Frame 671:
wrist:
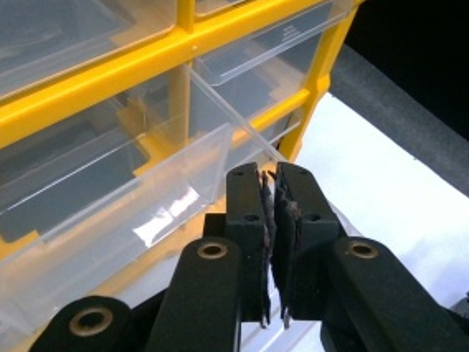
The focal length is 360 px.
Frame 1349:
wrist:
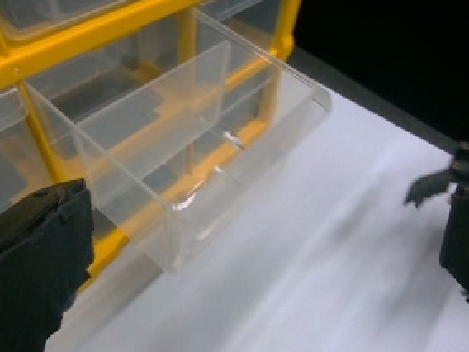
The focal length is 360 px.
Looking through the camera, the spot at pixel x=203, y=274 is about 33.1 cm away.
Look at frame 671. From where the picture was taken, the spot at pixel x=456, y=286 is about 33.9 cm away.
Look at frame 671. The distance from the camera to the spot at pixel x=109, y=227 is 14.1 cm.
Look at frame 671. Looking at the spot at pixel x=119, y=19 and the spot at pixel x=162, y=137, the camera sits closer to the spot at pixel x=119, y=19.
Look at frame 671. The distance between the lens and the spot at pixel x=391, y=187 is 39.2 cm.
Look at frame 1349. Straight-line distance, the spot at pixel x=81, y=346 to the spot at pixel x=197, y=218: 20.7 cm.
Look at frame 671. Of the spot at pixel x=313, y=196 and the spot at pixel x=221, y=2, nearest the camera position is the spot at pixel x=313, y=196.
